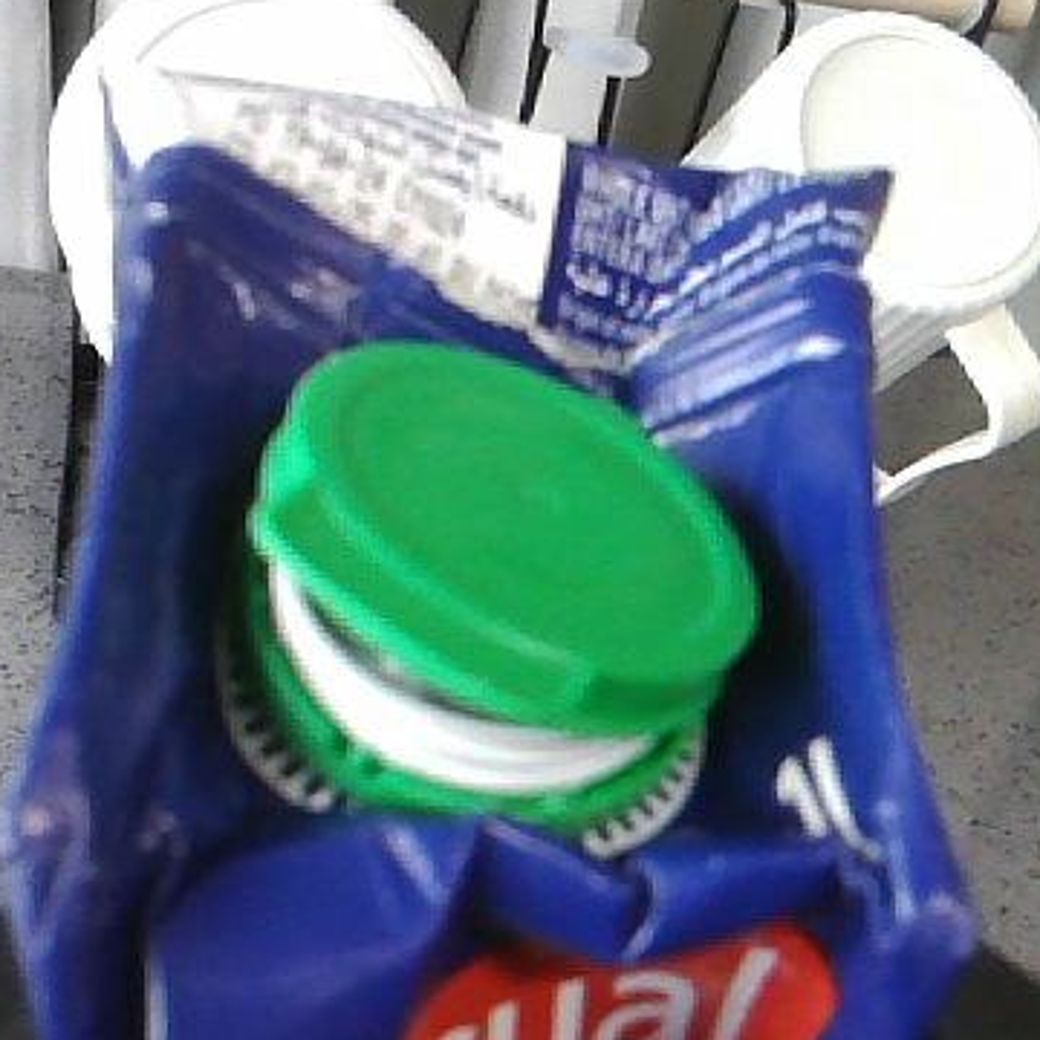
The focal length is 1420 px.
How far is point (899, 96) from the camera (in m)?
0.320
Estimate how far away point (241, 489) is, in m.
0.082
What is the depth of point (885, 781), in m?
0.076
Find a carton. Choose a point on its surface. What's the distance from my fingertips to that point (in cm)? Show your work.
Where the fingertips would meet: at (469, 930), depth ≈ 11.6 cm
Carton: at (475, 845), depth ≈ 7.1 cm
Ahead = object depth - fingertip depth = 7.1 - 11.6 = -4.5 cm
Right of the fingertips ≈ 0.0 cm
Down from the fingertips ≈ -1.7 cm
Distance = √(ahead² + right² + down²) = √((-4.5)² + 0.0² + (-1.7)²) = 4.8 cm
